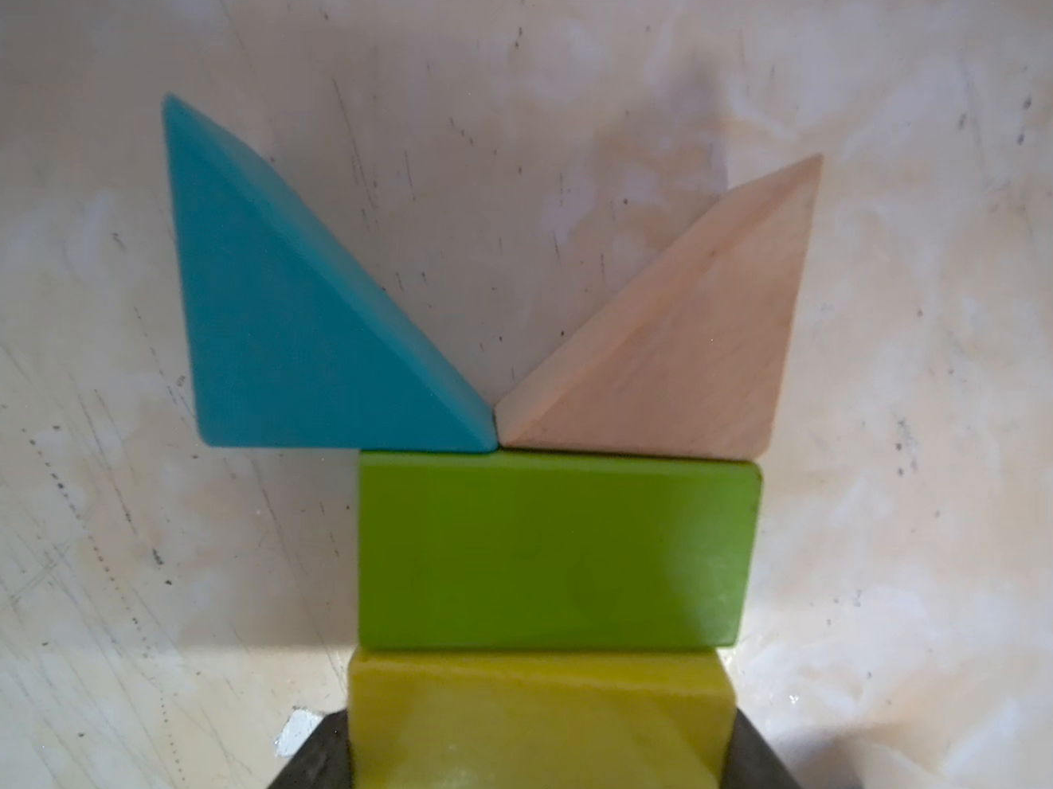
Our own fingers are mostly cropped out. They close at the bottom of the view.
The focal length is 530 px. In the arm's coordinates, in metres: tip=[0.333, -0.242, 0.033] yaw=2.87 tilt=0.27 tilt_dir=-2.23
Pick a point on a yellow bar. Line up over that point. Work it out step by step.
Yellow bar: at (538, 700)
Spot straight below the gripper: (522, 741)
Error right in the image: about 0.001 m
Error up in the image: about 0.018 m
Image right, in the arm's axes = (cos(yaw), sin(yaw)) = (cos(2.87), sin(2.87)) = (-0.963, 0.268)
Image up, in the arm's axes = (-sin(yaw), cos(yaw)) = (-0.268, -0.963)
Move = error right * image right + error up * image up = 0.001 * (-0.963, 0.268) + 0.018 * (-0.268, -0.963) = (-0.006, -0.017) m
New position = tip + move = (0.333, -0.242) + (-0.006, -0.017) = (0.327, -0.259) m
Distance to move = sqrt((-0.006)^2 + (-0.017)^2) = 0.018 m
Lined up before the move (within 0.02 m)? 0.018 < 0.02, so yes
